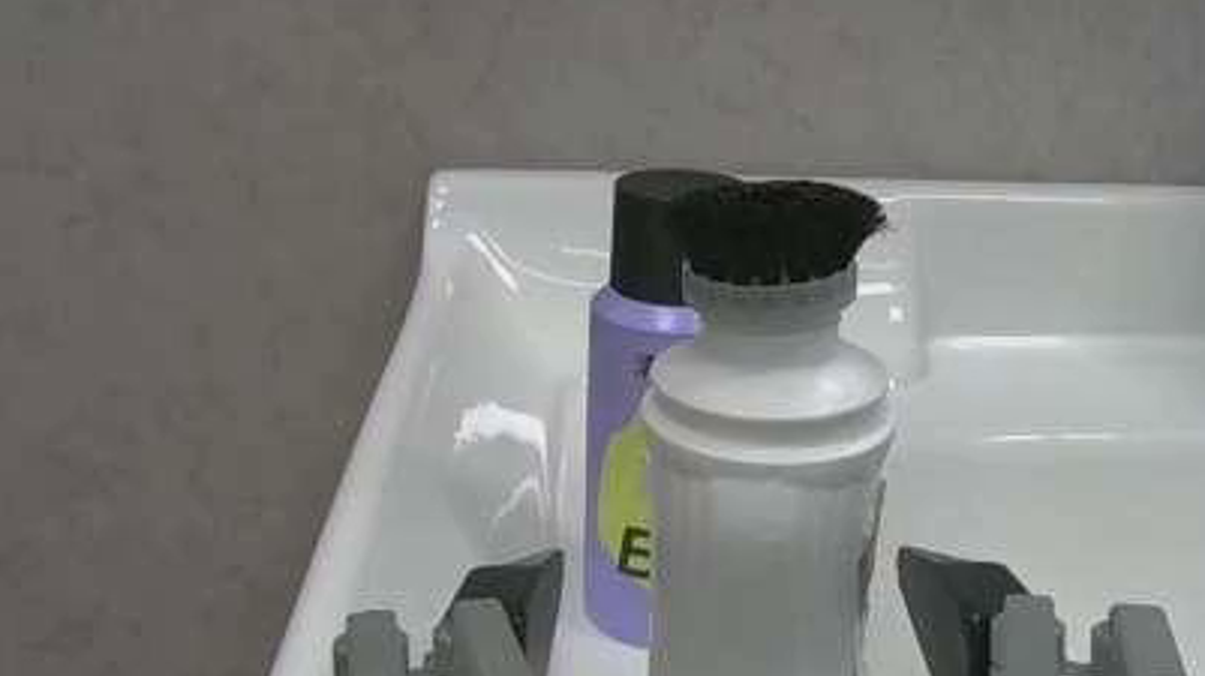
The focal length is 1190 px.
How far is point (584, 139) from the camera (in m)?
0.523
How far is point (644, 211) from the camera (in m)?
0.279
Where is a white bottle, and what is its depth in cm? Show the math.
Pixel: (767, 413)
Endpoints: (649, 482), (878, 475)
Size in the image = √((878 - 649)² + (482 - 475)²) = 229 px
True size ≈ 3.5 cm
Distance = focal length × true size / size in the image = 1190 × 3.5 / 229 = 18.2 cm
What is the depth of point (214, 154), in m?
0.515
